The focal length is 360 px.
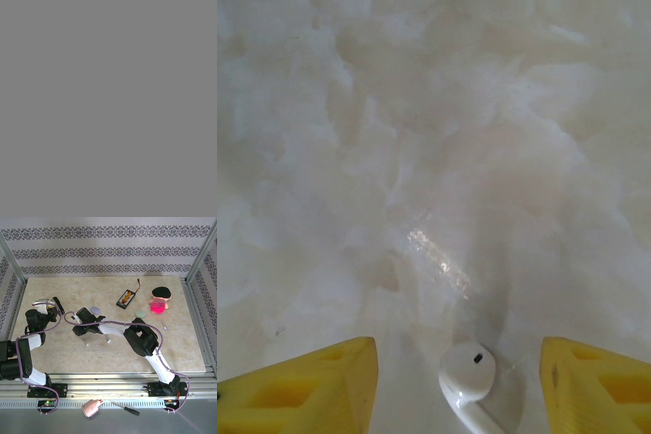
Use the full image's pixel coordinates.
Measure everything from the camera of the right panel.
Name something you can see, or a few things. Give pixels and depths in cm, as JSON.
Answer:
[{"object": "white earbud", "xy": [468, 373], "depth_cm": 10.6}]

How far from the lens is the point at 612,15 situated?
0.125m

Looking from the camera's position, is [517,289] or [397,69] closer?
[517,289]

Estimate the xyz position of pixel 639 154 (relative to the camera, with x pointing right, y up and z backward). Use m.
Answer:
(0.067, 0.020, -0.111)

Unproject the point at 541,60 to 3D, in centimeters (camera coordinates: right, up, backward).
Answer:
(3.9, 5.7, -12.7)

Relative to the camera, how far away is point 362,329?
0.381ft

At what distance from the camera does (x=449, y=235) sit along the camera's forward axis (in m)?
0.118

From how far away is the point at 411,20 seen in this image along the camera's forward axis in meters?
0.143

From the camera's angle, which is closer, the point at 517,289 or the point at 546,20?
the point at 517,289

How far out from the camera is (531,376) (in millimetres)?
102

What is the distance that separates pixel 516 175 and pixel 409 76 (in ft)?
0.187

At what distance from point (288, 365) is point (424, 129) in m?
0.087

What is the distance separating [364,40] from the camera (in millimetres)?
145

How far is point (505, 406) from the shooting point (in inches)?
4.00

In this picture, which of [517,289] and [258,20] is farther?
[258,20]

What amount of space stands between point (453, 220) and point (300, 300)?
5.9 cm

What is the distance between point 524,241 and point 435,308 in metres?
0.036

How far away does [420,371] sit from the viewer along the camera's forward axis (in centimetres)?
10.9
